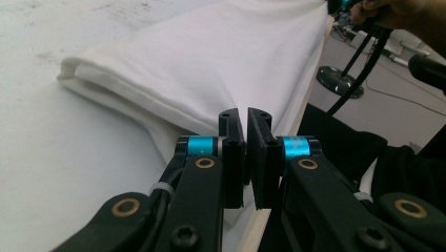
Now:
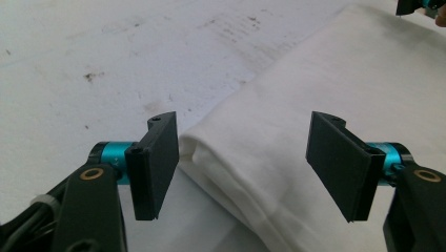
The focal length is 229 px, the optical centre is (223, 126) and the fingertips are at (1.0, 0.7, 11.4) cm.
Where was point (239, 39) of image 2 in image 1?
[130, 17]
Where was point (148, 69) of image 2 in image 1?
[43, 34]
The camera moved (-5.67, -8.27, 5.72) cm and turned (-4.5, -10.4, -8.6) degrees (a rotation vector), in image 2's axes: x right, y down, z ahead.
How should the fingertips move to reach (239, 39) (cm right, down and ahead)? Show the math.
Same point in image 1: (130, 17)
Lens distortion: small
With the camera's turn undone = (130, 17) rotated by (4.5, 10.4, 8.6) degrees = (191, -10)
Disparity in y = -10 − 39 = -49 px
Pixels from centre = -10 − 126 = -136 px
Depth = (focal length × move down − pixels from centre × move ahead) ÷ disparity = (229 × (-8.27) − (-136) × 5.72) ÷ (-49) = (-1893.83 − (-777.92)) ÷ (-49) = -1115.91 ÷ (-49) = 22.8 cm
Right of the camera = (x − centre x) × depth ÷ focal length = (239 − 223) × 22.8 ÷ 229 = 1.6 cm
Down from the camera = (y − centre y) × depth ÷ focal length = (39 − 126) × 22.8 ÷ 229 = -8.7 cm
From the fingertips = (right, down, depth) − fingertips = (1.6, -8.7, 22.8) − (1.0, 0.7, 11.4) = (0.6, -9.4, 11.4) cm
Is that point where the fingertips would close? no
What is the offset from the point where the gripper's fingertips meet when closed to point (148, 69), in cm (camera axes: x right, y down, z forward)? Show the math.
Same point in image 1: (43, 34)
Lens distortion: small
With the camera's turn undone = (43, 34) rotated by (4.5, 10.4, 8.6) degrees = (112, 3)
Disparity in y = 3 − 69 = -66 px
Pixels from centre = 3 − 126 = -123 px
Depth = (focal length × move down − pixels from centre × move ahead) ÷ disparity = (229 × (-8.27) − (-123) × 5.72) ÷ (-66) = (-1893.83 − (-703.56)) ÷ (-66) = -1190.27 ÷ (-66) = 18.0 cm
Right of the camera = (x − centre x) × depth ÷ focal length = (148 − 223) × 18.0 ÷ 229 = -5.9 cm
Down from the camera = (y − centre y) × depth ÷ focal length = (69 − 126) × 18.0 ÷ 229 = -4.5 cm
From the fingertips = (right, down, depth) − fingertips = (-5.9, -4.5, 18.0) − (1.0, 0.7, 11.4) = (-6.9, -5.2, 6.6) cm
Is that point where the fingertips would close? no
